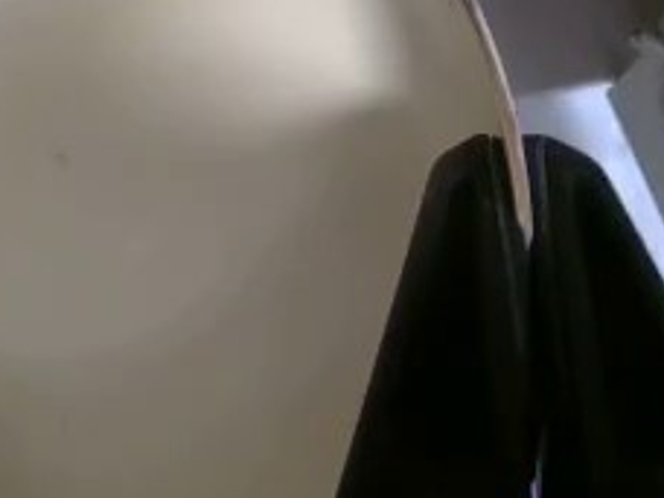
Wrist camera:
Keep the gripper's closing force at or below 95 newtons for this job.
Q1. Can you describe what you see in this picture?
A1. A close-up view shows black gripper fingers closed around the thin edge of a smooth, pale off-white object that fills most of the left side, with a blurry grey and white background at the upper right.

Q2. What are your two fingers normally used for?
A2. Gripping and holding objects

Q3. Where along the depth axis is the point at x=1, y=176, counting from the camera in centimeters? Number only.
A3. 17

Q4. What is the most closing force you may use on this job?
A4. I may use at most 95 newtons of closing force.

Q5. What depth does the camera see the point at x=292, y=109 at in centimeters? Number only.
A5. 15

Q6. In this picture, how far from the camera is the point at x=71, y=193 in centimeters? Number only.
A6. 16

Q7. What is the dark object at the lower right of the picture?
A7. Black gripper fingers

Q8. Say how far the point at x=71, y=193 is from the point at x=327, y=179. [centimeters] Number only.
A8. 4

